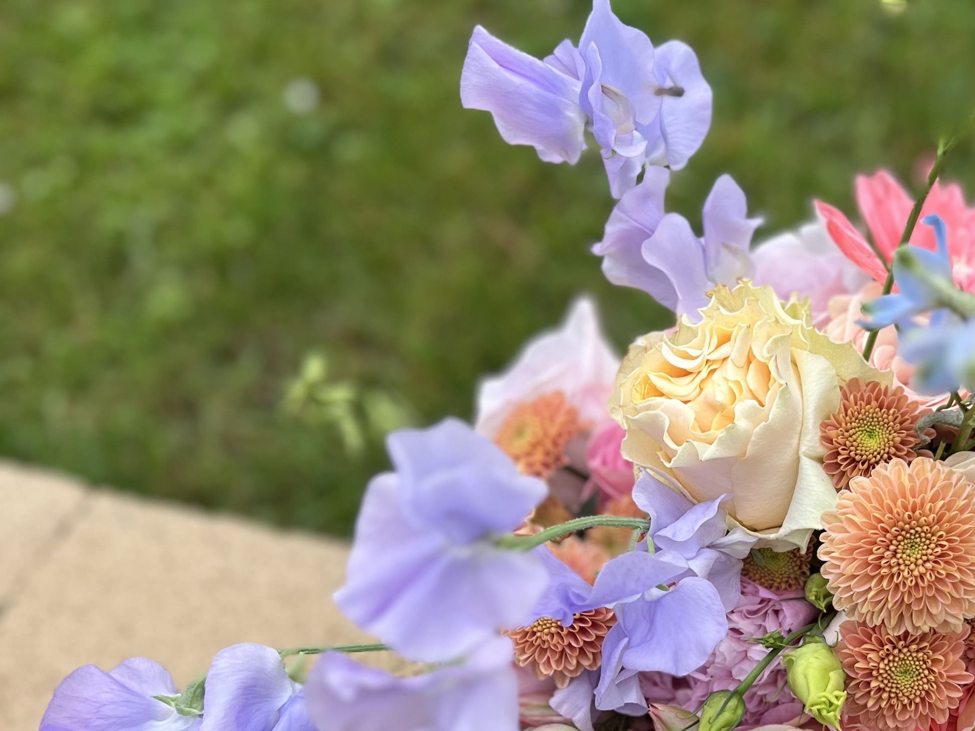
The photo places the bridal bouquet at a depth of 0.537 metres.
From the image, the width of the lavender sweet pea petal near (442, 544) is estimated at 0.047 metres.
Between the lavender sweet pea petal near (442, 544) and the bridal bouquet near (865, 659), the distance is 0.129 metres.
